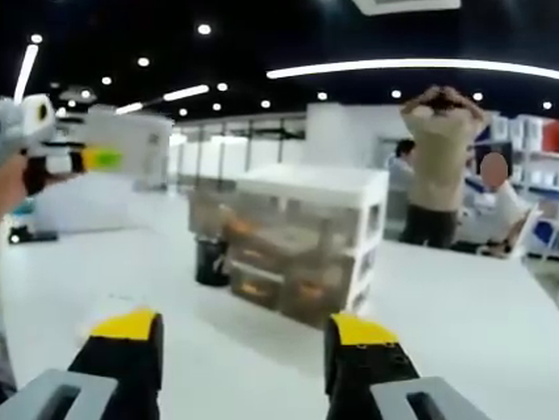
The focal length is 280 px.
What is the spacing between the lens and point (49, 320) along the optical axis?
0.285 m

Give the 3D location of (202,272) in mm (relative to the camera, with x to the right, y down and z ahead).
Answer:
(-155, 131, 549)

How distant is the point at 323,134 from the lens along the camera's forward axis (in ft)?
16.624

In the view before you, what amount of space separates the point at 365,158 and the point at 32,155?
505.9 centimetres

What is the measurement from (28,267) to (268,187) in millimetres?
550

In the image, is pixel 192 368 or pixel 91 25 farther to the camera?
pixel 91 25

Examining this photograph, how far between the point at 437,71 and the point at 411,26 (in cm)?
143.1

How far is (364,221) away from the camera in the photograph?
37.7 centimetres

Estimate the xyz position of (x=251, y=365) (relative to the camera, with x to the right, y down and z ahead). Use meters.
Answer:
(-0.031, 0.199, 0.315)

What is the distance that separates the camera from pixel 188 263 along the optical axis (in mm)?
654

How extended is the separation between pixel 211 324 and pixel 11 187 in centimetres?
36.5

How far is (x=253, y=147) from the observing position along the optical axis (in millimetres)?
5349

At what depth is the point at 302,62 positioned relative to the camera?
365.7 centimetres

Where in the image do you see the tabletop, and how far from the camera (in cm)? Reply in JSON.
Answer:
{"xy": [466, 335], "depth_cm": 36.7}

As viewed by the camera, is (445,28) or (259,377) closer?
(259,377)

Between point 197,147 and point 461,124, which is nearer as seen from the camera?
point 461,124

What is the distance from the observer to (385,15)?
7.431 ft

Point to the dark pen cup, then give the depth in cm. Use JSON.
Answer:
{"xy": [213, 256], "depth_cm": 54.5}

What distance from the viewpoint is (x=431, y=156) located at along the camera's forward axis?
1555 millimetres
